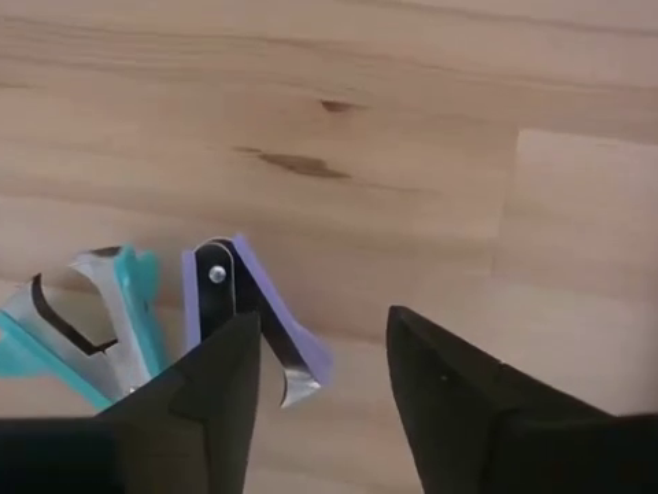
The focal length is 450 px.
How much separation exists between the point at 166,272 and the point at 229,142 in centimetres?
4.6

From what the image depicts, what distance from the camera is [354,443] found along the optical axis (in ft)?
0.49

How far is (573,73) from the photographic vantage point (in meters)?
0.14

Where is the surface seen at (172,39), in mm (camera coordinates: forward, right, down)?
(130, -48, -63)

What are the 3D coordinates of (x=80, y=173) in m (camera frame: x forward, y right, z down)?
(0.134, -0.079, -0.023)

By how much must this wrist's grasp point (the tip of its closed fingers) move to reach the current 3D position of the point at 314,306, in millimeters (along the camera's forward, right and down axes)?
(33, -5, 0)

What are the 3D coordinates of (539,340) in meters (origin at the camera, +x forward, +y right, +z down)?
(0.148, 0.066, 0.030)

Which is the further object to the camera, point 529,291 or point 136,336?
point 529,291

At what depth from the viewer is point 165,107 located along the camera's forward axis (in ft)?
0.43

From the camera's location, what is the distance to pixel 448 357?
0.261 feet

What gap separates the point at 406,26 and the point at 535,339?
0.10 meters

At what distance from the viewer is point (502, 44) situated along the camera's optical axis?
13.5 cm

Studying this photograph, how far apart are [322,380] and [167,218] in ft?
0.23

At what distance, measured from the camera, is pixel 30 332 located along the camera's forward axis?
12.2 cm

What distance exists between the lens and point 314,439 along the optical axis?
0.487 ft

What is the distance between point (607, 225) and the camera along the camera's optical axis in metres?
0.14

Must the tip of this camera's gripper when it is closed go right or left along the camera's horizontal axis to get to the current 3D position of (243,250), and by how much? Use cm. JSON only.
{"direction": "left", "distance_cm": 2.6}

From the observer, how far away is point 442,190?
0.14m

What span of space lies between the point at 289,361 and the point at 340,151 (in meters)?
0.07

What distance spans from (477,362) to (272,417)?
9.0cm

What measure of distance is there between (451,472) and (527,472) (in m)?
0.02

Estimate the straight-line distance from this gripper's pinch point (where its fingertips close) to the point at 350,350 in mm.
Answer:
39

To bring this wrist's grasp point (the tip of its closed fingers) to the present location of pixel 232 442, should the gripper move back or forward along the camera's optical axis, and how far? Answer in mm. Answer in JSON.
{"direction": "back", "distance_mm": 40}
